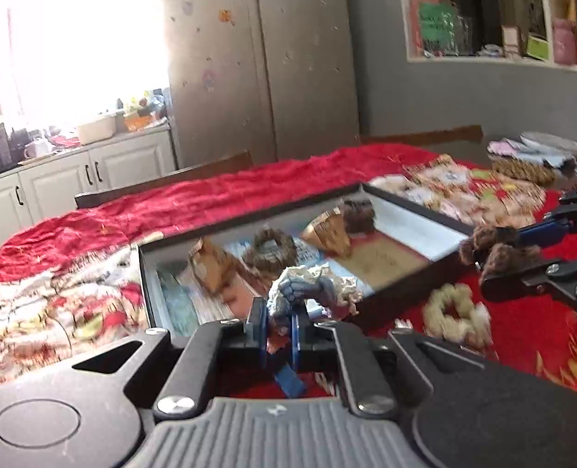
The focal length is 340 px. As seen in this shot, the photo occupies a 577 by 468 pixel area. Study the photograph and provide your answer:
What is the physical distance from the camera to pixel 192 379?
0.071 m

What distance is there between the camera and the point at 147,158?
1.707 meters

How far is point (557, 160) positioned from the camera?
64.0 cm

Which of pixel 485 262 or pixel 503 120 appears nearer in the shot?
pixel 485 262

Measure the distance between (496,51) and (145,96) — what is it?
70.85 inches

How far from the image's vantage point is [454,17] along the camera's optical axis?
3.549ft

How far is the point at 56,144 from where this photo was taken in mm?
1603

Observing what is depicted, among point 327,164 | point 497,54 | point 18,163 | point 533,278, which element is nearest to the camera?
point 533,278

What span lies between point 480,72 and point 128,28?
2.025 m

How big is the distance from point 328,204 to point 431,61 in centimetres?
113.5

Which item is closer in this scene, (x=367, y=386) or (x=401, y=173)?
(x=367, y=386)

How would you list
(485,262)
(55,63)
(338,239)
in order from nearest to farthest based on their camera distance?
(485,262)
(338,239)
(55,63)

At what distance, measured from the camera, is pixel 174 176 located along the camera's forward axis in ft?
2.731

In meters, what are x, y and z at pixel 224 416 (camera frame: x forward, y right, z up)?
(0.056, -0.012, -0.034)

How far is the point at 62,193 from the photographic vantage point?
5.175 feet

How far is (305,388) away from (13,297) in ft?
1.309

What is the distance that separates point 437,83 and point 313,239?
1197mm

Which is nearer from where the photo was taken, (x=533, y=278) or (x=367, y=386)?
(x=367, y=386)

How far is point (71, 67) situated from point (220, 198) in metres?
1.999

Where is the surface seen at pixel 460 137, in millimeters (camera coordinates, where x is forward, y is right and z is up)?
(979, 558, 306)

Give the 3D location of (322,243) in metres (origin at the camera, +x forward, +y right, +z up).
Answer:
(0.380, 0.037, -0.010)

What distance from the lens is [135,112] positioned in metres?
1.748

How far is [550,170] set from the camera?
60.7 centimetres
